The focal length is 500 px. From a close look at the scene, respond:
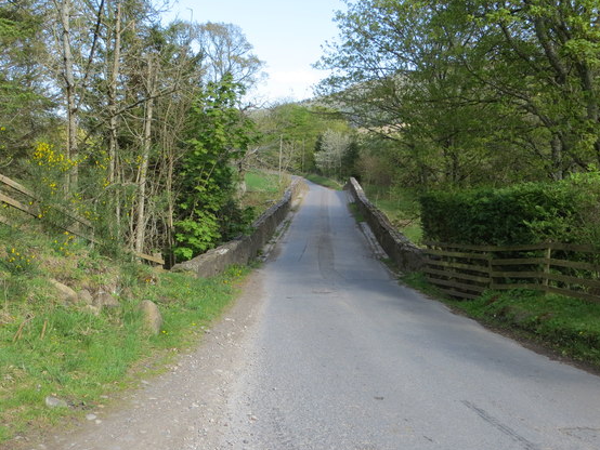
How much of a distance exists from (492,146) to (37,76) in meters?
16.3

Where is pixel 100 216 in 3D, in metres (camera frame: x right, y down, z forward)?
(-3.84, -0.15, 9.58)

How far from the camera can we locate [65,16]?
10040 mm

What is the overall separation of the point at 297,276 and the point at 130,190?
23.8ft

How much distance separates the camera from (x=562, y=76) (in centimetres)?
1474

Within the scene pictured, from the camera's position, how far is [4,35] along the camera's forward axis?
14.7 metres

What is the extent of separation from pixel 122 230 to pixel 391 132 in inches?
787

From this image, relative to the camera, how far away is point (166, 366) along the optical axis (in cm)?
651

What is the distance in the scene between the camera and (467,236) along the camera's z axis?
13.4 m

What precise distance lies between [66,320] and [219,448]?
10.4ft

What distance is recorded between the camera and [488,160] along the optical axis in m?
22.7

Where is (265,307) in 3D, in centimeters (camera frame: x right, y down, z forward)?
(-78, 188, 1132)

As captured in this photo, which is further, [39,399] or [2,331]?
[2,331]

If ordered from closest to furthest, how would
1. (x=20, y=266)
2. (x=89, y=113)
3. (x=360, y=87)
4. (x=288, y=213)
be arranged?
(x=20, y=266), (x=89, y=113), (x=360, y=87), (x=288, y=213)

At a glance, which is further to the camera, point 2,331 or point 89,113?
point 89,113

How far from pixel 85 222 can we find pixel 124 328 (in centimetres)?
294

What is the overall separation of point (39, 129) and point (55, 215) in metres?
10.6

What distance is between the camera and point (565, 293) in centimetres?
934

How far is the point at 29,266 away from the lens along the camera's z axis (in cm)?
679

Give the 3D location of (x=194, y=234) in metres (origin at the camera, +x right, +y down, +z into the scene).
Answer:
(-3.49, 0.31, 16.52)

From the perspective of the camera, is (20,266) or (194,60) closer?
(20,266)

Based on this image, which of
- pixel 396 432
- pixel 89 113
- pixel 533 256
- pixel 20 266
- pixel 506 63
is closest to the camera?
pixel 396 432

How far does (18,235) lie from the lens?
25.0 feet
